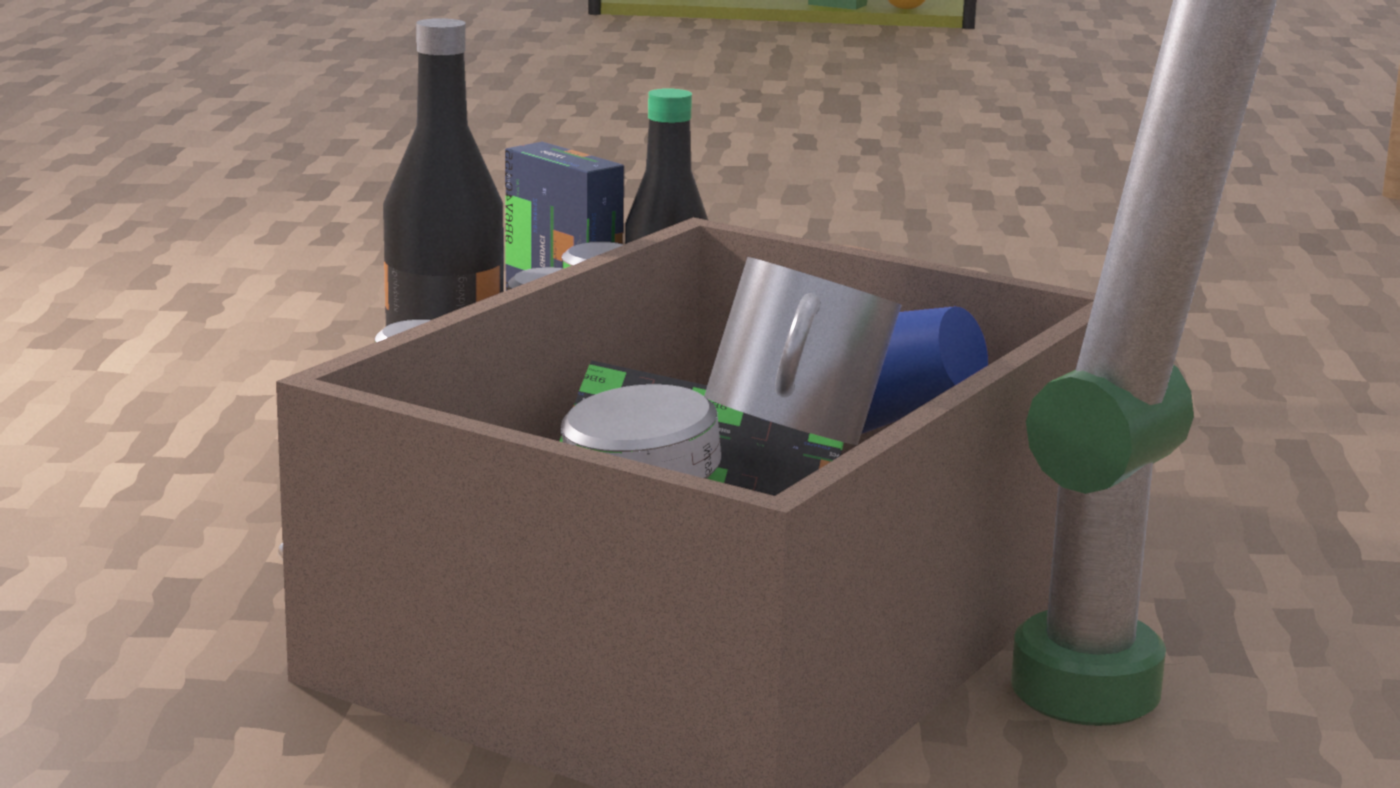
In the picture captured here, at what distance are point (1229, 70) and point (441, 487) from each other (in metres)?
0.43

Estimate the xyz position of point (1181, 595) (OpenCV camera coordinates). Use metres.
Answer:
(0.286, 0.120, 1.331)

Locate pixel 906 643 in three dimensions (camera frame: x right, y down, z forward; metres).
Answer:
(0.105, 0.127, 1.138)

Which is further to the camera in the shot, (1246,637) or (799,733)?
(1246,637)

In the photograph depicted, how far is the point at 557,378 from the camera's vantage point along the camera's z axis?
4.389 ft

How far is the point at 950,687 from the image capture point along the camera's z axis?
1.20 meters

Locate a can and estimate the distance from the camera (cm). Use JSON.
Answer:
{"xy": [649, 427], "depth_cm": 119.2}

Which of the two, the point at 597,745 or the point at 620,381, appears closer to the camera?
the point at 597,745

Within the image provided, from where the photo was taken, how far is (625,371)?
1.32 m

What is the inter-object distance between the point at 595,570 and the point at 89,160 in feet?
4.49

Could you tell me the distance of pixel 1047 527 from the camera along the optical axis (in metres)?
1.28

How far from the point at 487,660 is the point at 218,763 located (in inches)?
5.62

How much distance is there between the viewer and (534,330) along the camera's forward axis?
1307 millimetres

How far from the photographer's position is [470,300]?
1.40 m

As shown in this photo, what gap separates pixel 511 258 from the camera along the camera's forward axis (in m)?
1.63

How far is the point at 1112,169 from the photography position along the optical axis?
233.8 cm

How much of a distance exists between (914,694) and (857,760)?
6.2cm

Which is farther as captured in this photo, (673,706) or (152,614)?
(152,614)
